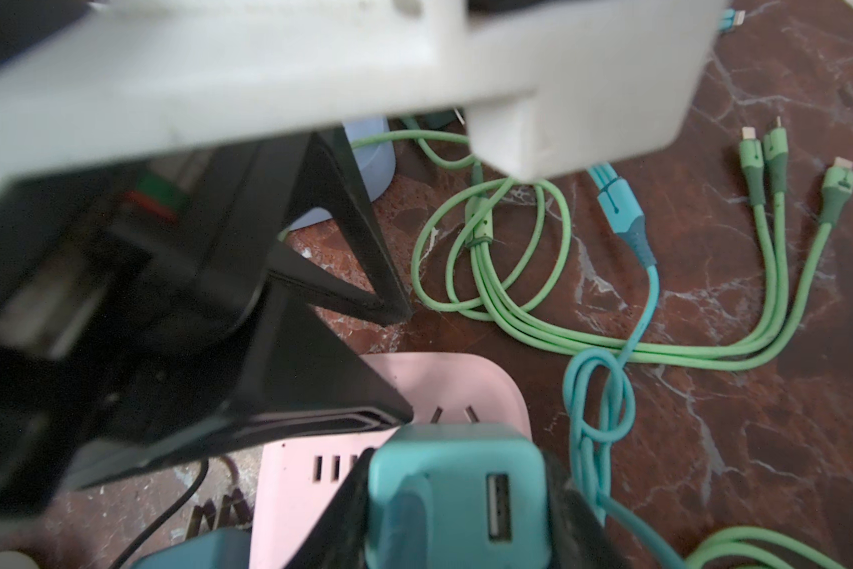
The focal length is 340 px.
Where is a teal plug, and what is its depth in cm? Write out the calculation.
Pixel: (456, 480)
Endpoints: (369, 496), (547, 496)
Size in pixels = 547 − 369 = 178 px
Actual size ≈ 3.5 cm
Distance from the camera = focal length × actual size ÷ size in pixels = 340 × 3.5 ÷ 178 = 6.7 cm
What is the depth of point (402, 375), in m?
0.128
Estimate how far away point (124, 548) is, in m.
0.146
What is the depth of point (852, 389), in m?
0.144
